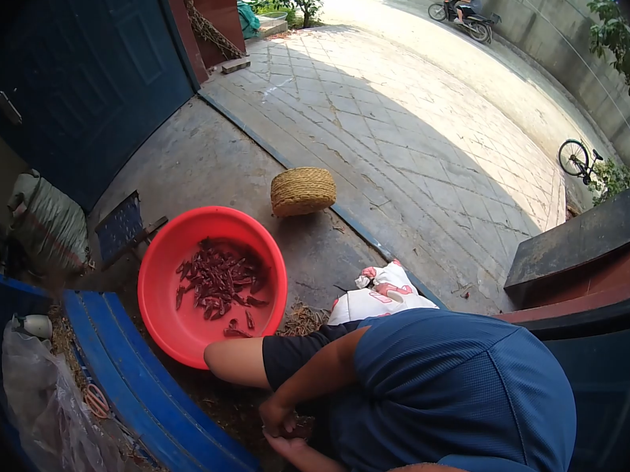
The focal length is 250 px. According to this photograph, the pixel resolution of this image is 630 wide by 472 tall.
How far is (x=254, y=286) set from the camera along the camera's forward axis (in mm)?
1042

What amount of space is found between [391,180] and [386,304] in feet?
2.772

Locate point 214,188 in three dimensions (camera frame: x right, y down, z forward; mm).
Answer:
(-568, -268, 1276)

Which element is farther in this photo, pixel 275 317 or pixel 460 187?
pixel 460 187

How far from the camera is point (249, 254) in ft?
3.518

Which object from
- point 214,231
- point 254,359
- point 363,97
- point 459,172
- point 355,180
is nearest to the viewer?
point 254,359

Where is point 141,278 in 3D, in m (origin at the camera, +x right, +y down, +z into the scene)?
(-0.737, 0.182, 0.835)

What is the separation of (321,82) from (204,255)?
162.3cm

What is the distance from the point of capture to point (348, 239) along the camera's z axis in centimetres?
113.1

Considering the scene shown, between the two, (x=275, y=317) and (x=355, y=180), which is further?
(x=355, y=180)

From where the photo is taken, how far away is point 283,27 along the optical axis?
259.6cm

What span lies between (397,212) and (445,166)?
0.621 m

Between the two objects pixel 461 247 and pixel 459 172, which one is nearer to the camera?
pixel 461 247

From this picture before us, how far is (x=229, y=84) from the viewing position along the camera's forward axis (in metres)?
1.656

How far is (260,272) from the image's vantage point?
1.049m

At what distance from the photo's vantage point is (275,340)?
51.2cm

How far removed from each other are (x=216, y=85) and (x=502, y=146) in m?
2.813

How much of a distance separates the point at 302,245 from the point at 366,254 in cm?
29.6

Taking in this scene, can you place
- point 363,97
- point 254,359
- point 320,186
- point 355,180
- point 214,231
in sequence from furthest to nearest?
1. point 363,97
2. point 355,180
3. point 214,231
4. point 320,186
5. point 254,359

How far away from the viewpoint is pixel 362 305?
62.2 cm

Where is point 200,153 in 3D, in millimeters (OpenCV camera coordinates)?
(-737, -521, 1378)

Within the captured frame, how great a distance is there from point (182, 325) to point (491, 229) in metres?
1.792

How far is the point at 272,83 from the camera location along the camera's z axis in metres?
1.658
